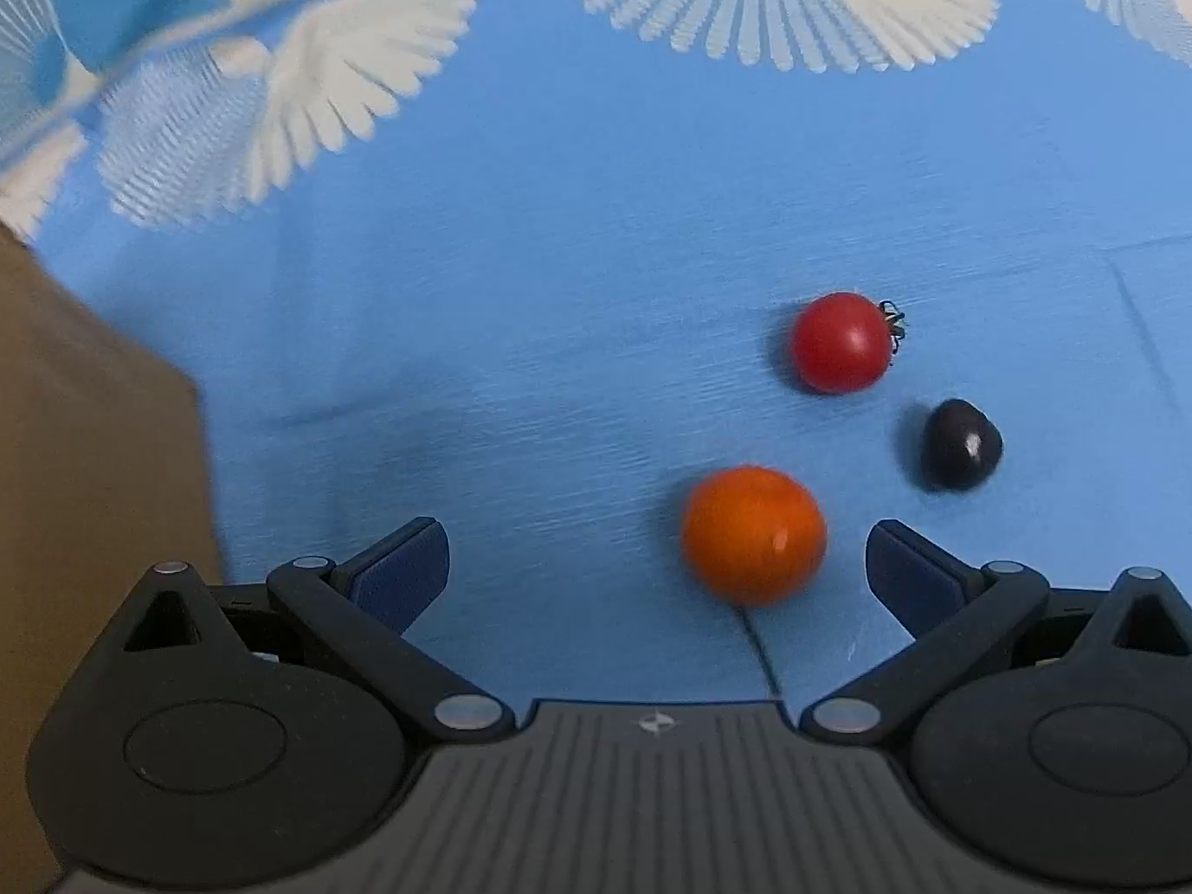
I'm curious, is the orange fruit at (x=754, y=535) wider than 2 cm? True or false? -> True.
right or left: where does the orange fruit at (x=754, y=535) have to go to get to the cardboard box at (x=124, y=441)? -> Left.
